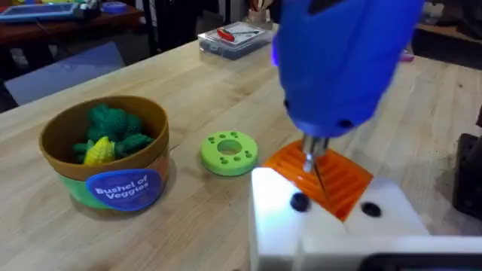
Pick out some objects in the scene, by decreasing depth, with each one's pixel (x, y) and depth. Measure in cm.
blue tablet: [25, 13], 121.9 cm
clear plastic box: [243, 45], 73.3 cm
green ring: [223, 153], 42.9 cm
black plastic part: [467, 194], 36.7 cm
green toy broccoli: [122, 128], 34.1 cm
brown toy bucket: [57, 138], 32.2 cm
green ring: [77, 189], 28.9 cm
yellow toy corn: [102, 151], 27.9 cm

